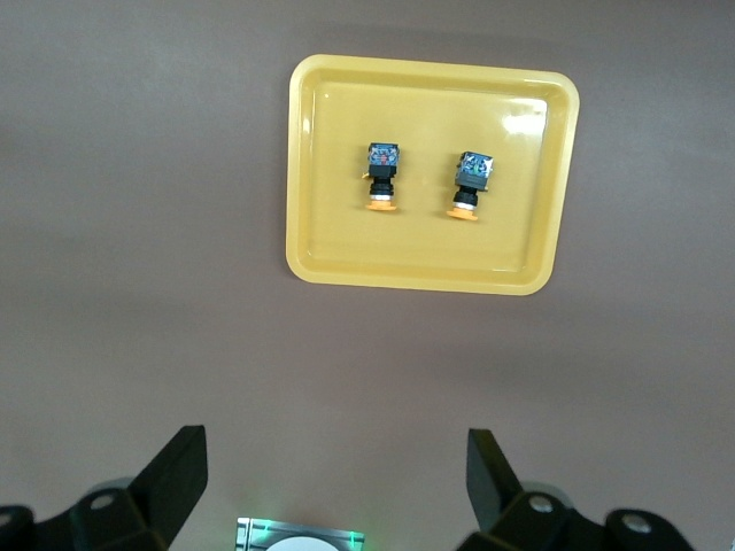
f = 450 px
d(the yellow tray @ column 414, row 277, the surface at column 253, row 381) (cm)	26.8
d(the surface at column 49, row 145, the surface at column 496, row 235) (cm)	56.8
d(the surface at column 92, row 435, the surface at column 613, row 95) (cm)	83.4
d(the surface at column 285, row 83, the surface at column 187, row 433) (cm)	47.8
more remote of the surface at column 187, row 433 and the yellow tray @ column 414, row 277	yellow tray @ column 414, row 277
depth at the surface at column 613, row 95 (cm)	53.0
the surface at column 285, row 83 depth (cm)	52.6
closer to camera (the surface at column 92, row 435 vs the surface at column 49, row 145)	surface at column 49, row 145
